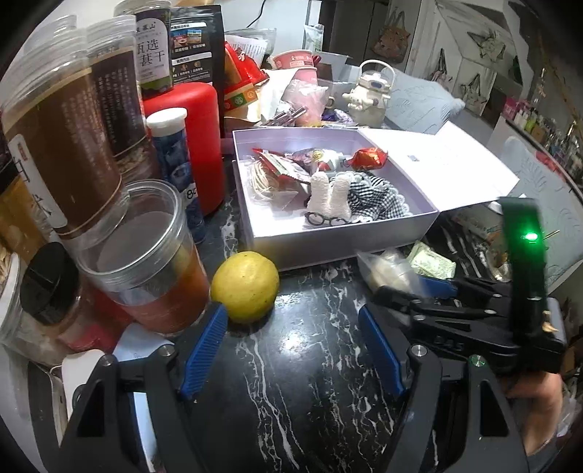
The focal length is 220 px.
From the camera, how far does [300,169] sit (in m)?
0.293

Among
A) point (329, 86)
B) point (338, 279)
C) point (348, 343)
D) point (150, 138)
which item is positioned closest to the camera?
point (150, 138)

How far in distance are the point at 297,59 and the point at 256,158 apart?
0.251 meters

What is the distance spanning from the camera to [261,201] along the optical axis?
28.5cm

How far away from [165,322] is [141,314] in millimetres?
22

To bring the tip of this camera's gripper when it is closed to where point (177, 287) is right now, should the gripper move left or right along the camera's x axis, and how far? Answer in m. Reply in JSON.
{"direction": "left", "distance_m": 0.074}

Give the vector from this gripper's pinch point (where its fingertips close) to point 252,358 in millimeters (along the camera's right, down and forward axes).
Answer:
(-32, 61, 41)

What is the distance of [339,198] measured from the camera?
238 millimetres

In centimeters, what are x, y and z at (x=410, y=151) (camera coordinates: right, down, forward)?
(20.1, -15.9, 31.4)

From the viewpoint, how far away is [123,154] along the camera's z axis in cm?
11.5

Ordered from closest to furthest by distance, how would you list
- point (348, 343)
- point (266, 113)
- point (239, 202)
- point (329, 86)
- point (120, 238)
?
point (120, 238)
point (348, 343)
point (239, 202)
point (266, 113)
point (329, 86)

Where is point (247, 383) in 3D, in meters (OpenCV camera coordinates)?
(-0.035, 0.114, 0.157)

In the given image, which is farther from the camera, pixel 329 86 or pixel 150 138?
pixel 329 86

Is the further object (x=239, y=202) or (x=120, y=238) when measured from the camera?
(x=239, y=202)

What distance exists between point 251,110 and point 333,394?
41.3 centimetres

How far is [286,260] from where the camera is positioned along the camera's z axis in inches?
8.42

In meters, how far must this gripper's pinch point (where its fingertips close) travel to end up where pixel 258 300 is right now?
0.041

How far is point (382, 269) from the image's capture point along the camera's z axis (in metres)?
0.208

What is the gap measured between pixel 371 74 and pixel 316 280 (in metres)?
0.523

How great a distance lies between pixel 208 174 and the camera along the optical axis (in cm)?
22.9

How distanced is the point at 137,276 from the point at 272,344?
126 mm

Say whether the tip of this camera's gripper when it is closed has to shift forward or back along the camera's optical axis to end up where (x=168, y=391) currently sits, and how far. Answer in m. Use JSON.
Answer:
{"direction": "back", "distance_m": 0.078}

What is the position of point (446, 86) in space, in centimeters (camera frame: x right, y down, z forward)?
(150.0, -153.6, 131.7)

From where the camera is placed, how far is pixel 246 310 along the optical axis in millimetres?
161

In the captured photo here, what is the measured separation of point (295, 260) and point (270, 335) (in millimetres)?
76

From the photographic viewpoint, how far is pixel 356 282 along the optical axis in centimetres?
22.9

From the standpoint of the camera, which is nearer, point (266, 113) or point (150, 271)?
point (150, 271)
